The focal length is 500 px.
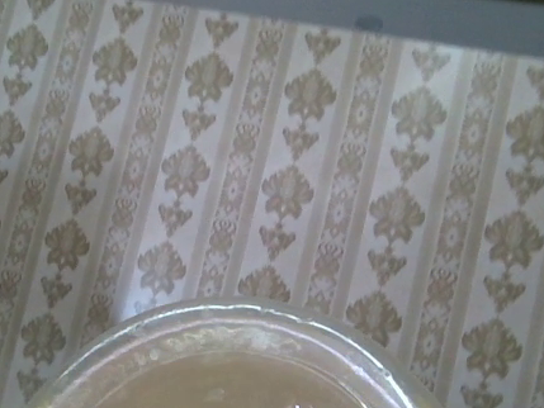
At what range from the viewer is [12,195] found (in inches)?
26.86

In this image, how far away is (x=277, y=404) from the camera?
0.228 ft

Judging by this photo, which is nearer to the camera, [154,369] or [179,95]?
[154,369]

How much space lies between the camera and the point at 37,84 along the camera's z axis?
0.71m

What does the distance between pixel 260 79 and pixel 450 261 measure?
34.2cm

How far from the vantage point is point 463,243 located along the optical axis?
2.081 ft

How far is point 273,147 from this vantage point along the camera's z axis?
670mm

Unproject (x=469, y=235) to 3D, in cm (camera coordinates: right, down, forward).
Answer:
(24.3, 4.0, 63.6)

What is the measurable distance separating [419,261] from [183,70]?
0.41 m

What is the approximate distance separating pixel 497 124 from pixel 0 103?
0.69 meters

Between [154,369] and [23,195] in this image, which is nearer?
[154,369]

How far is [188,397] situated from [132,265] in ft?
2.02

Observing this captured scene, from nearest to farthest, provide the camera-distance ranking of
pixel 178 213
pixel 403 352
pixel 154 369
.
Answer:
pixel 154 369 → pixel 403 352 → pixel 178 213

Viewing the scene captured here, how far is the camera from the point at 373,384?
0.07 m

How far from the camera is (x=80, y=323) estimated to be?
64.5 cm

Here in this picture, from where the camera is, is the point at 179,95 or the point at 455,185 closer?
the point at 455,185

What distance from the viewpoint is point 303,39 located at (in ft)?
2.27

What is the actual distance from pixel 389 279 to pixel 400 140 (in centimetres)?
17.9

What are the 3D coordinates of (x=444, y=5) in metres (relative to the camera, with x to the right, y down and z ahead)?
(0.719, -0.830, 2.220)

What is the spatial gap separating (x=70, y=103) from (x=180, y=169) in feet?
0.64

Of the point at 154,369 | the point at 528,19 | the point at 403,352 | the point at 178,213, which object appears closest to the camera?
the point at 154,369

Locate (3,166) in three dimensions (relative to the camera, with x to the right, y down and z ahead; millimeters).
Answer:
(-391, -55, 690)

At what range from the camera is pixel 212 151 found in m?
0.68
